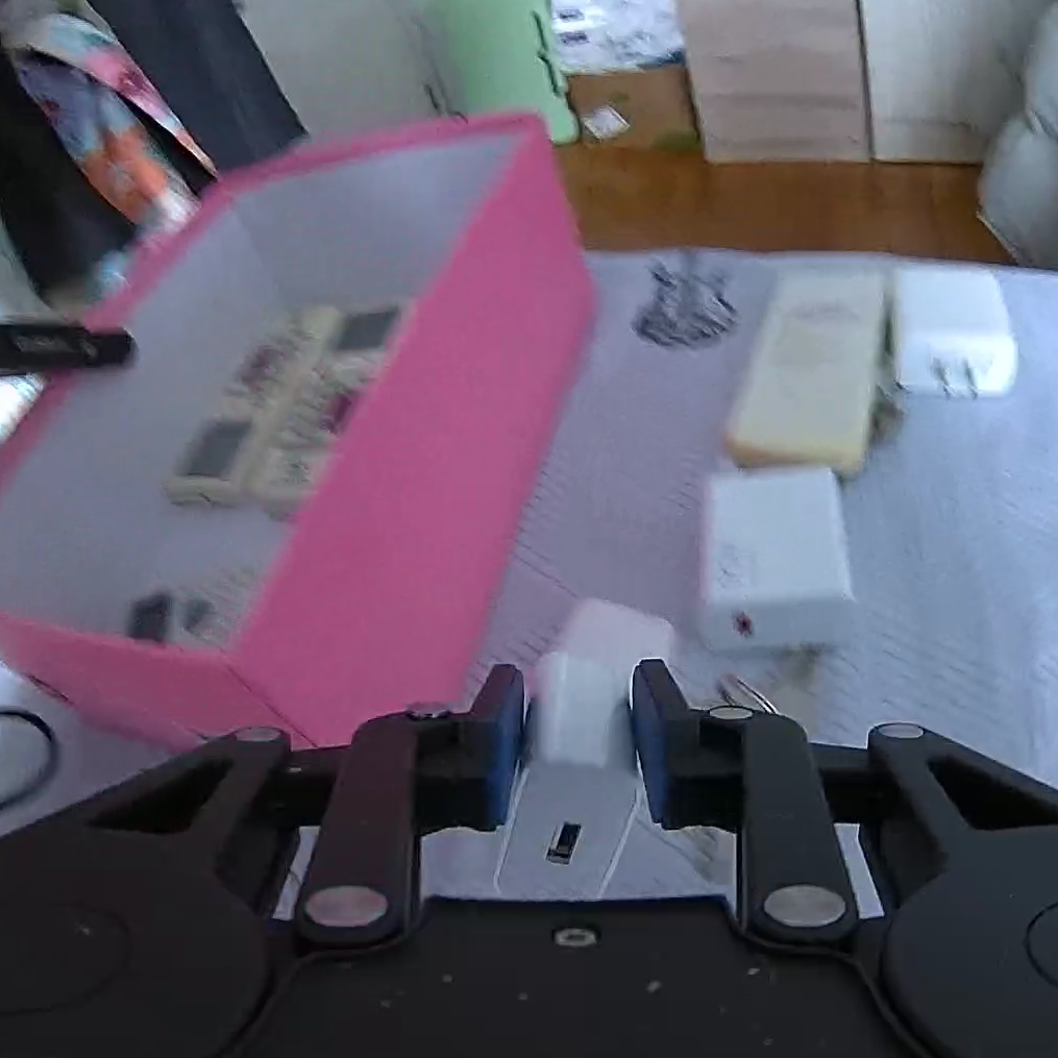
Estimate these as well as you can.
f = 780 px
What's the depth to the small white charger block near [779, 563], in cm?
approximately 23.2 centimeters
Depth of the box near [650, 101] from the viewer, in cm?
approximately 195.2 centimeters
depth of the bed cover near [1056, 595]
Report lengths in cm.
approximately 23.3 centimeters
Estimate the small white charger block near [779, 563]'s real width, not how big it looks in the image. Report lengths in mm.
approximately 46 millimeters
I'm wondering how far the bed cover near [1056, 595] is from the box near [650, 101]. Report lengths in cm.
approximately 207.7 centimeters
